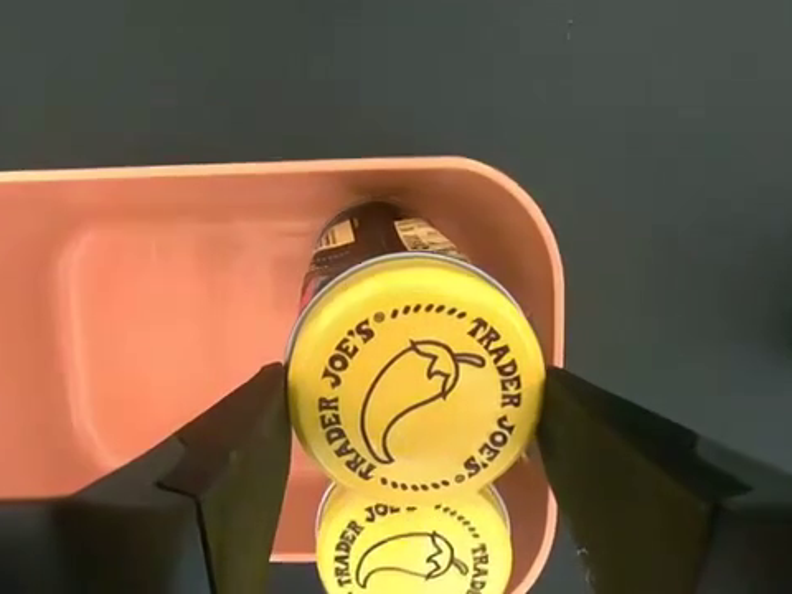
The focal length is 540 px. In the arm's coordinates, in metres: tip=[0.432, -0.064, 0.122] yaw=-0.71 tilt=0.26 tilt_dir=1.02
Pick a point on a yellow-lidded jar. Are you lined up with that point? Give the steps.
Yellow-lidded jar: pixel (414, 380)
Going straight down, the gripper lands at: (415, 389)
Gap right in the image ≈ -0.001 m
Gap up in the image ≈ 0.006 m
Image right, in the arm's axes = (cos(yaw), sin(yaw)) = (cos(-0.71), sin(-0.71)) = (0.758, -0.652)
Image up, in the arm's axes = (-sin(yaw), cos(yaw)) = (0.652, 0.758)
Move = gap right * image right + gap up * image up = -0.001 * (0.758, -0.652) + 0.006 * (0.652, 0.758) = (0.003, 0.005) m
New position = tip + move = (0.432, -0.064) + (0.003, 0.005) = (0.435, -0.059) m
Length of the move = sqrt(0.003^2 + 0.005^2) = 0.006 m
Lined up (within 0.02 m)? 0.006 < 0.02, so yes
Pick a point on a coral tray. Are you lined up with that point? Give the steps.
Coral tray: pixel (81, 314)
Going straight down, the gripper lands at: (415, 389)
Gap right in the image ≈ -0.140 m
Gap up in the image ≈ 0.000 m
Image right, in the arm's axes = (cos(yaw), sin(yaw)) = (cos(-0.71), sin(-0.71)) = (0.758, -0.652)
Image up, in the arm's axes = (-sin(yaw), cos(yaw)) = (0.652, 0.758)
Move = gap right * image right + gap up * image up = -0.140 * (0.758, -0.652) + 0.000 * (0.652, 0.758) = (-0.106, 0.091) m
New position = tip + move = (0.432, -0.064) + (-0.106, 0.091) = (0.326, 0.027) m
Length of the move = sqrt((-0.106)^2 + 0.091^2) = 0.140 m
Lined up (within 0.02 m)? 0.140 >= 0.02, so no
